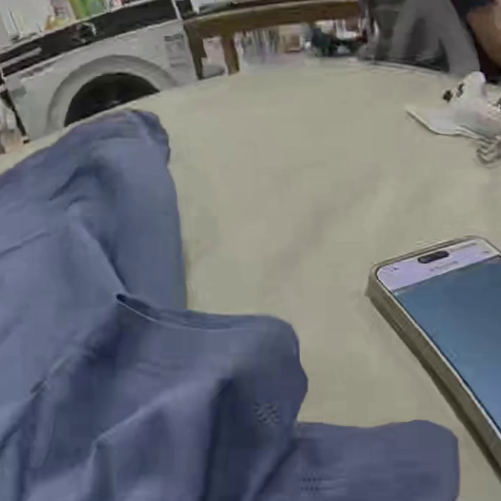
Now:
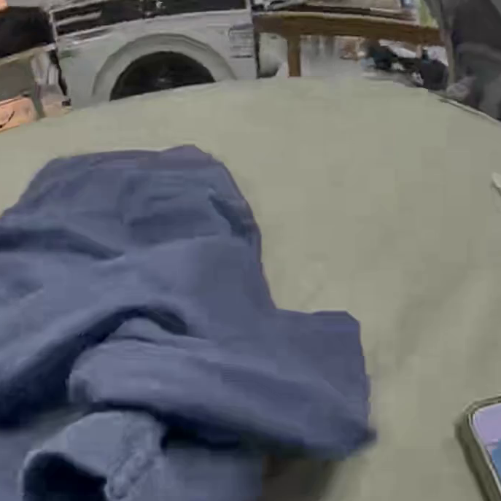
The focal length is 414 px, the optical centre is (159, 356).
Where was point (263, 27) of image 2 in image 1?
[200, 33]
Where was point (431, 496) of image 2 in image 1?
[347, 345]
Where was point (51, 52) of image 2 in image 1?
[3, 94]
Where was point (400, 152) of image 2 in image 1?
[322, 109]
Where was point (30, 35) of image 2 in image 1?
out of view
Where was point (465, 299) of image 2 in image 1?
[375, 200]
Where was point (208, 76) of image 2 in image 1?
[153, 89]
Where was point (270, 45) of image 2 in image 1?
[213, 52]
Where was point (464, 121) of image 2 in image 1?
[390, 75]
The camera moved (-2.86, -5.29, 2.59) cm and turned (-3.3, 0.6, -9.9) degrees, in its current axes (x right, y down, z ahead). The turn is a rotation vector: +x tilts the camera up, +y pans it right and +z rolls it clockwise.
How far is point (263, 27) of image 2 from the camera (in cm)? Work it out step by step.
Same point in image 1: (200, 33)
Lens distortion: too large to triangulate
Depth by eye: about 96.7 cm
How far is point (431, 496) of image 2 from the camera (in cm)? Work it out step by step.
Same point in image 1: (347, 345)
Lens distortion: too large to triangulate
Depth by eye: about 12.8 cm
